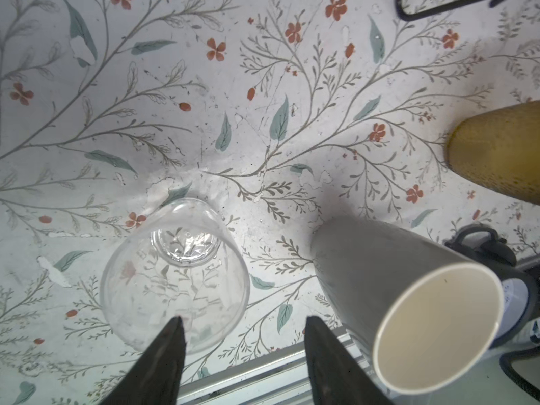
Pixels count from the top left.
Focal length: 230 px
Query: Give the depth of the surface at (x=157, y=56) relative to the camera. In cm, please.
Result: 14.7
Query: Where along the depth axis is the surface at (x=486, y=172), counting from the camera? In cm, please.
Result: 19.7
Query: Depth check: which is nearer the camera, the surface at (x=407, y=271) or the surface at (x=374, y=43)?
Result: surface at (x=407, y=271)
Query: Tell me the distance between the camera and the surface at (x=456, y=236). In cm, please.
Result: 27.0
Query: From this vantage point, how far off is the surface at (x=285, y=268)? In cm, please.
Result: 22.1
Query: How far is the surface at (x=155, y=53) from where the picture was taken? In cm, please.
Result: 14.6
